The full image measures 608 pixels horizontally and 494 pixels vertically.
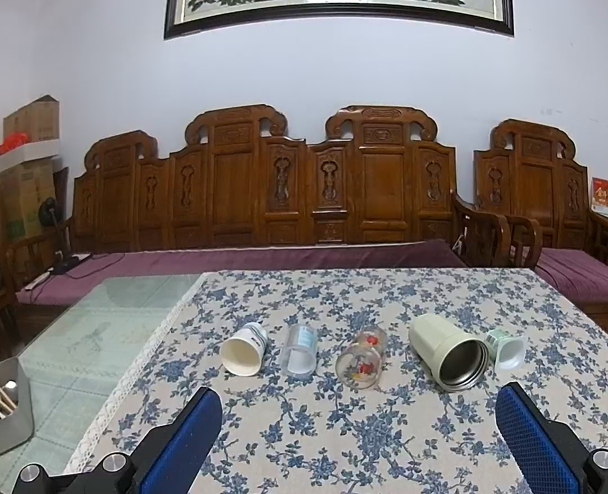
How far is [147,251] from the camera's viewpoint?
166.4 centimetres

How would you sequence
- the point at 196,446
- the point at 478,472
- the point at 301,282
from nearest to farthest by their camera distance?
the point at 196,446 → the point at 478,472 → the point at 301,282

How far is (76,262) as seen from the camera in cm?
157.9

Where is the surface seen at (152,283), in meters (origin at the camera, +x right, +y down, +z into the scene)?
(-0.451, 0.094, 0.951)

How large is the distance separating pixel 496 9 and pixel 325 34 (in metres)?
0.906

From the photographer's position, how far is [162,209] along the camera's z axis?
66.51 inches

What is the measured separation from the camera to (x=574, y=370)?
1.445ft

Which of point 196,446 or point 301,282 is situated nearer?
point 196,446

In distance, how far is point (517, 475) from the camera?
0.928 feet

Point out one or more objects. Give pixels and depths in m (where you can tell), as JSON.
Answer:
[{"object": "seemingly glass printed cup", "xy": [362, 360]}, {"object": "floral tablecloth", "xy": [361, 472], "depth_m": 0.335}]

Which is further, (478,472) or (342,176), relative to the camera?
(342,176)

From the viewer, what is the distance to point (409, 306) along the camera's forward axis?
72.6cm

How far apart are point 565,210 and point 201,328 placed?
177.2cm

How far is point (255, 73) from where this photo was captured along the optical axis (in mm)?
1558

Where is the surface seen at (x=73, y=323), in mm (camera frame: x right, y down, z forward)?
(-613, 170, 745)

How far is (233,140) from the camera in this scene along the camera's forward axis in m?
1.619

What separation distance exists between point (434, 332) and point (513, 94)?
5.148 ft

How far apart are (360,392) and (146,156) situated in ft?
5.546
